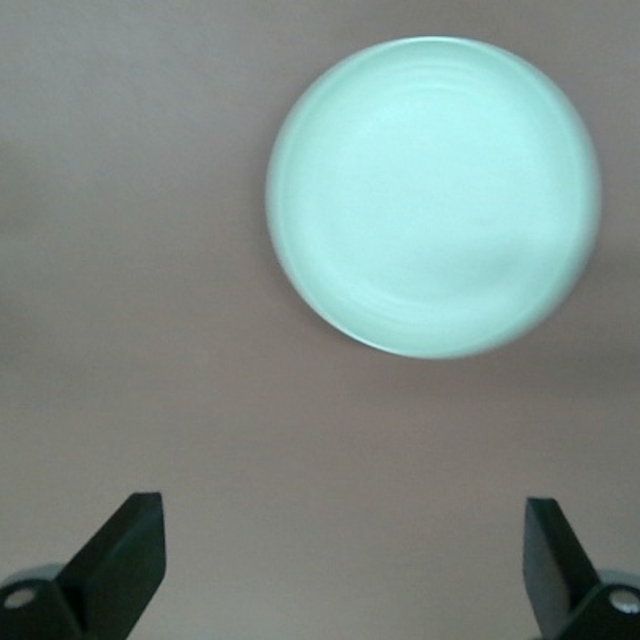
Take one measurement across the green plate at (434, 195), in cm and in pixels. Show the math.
Physical size ≈ 23.2 cm
Edges: (434, 37), (434, 358)
Apparent size = 358 - 37 = 321 px
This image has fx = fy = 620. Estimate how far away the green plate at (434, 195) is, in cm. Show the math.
Depth = focal length · physical size / apparent size = 620 · 23.2 / 321 = 44.8 cm
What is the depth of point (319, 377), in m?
0.49
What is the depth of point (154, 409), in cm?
49.8
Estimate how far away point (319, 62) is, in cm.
43.9
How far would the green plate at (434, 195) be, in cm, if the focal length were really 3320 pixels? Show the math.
Depth = focal length · physical size / apparent size = 3320 · 23.2 / 321 = 240.0 cm
